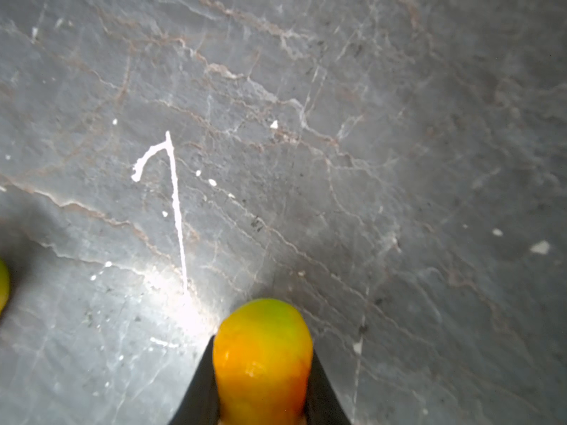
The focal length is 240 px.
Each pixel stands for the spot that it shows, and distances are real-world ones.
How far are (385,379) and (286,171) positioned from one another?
8.7 cm

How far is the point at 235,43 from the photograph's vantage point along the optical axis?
92 mm

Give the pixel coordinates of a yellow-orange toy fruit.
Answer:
(261,324)

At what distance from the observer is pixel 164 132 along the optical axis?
9.5 cm

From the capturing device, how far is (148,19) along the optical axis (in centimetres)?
9.2

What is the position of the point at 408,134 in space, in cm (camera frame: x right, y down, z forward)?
(4.6, -2.7, 9.3)

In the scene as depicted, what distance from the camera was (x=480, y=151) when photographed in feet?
0.302

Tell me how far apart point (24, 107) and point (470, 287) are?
7.73 inches

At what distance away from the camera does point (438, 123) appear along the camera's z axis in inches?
3.62

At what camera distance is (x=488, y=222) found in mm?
94

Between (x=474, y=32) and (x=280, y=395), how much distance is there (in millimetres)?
129

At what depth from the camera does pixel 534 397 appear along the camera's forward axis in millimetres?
97

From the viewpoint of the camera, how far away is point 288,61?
92mm

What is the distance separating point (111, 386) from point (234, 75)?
138 mm

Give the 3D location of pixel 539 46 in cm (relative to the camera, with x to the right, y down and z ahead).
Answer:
(8.8, -5.4, 8.9)
